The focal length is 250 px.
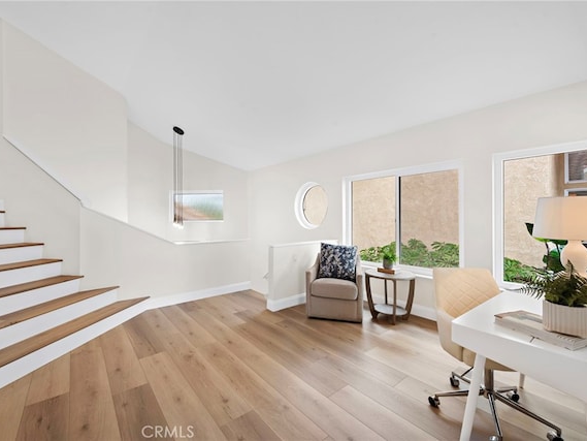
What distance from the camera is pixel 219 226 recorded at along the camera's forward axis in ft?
18.2

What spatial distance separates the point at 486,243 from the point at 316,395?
232 centimetres

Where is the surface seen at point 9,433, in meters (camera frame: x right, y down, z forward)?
(-1.62, 1.21, 1.41)

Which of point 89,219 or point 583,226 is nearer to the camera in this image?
point 583,226

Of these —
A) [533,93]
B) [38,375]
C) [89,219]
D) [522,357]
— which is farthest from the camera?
[89,219]

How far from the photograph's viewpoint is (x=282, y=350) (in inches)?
95.6

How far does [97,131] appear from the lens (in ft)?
11.5

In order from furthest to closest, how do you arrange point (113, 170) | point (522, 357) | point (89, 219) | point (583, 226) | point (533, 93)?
point (113, 170) → point (89, 219) → point (533, 93) → point (583, 226) → point (522, 357)

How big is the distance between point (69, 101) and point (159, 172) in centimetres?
192

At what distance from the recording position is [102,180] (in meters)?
3.57

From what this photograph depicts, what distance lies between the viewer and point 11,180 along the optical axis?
113 inches

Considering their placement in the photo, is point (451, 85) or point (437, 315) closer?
point (437, 315)

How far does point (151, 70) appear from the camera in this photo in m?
3.04

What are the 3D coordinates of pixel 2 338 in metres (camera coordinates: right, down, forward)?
(-2.28, 0.92, 1.93)

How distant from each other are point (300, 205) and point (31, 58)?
13.3 feet

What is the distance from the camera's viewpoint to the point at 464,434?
131 cm

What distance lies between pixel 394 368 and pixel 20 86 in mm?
4958

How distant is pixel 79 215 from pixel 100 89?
1873 millimetres

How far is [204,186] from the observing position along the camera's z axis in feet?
17.8

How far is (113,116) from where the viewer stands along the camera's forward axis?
3.68 m

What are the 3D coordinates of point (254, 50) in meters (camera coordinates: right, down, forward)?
(-0.37, -1.59, 2.37)

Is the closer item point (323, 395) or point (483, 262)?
point (323, 395)

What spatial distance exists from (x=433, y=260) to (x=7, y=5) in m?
5.49
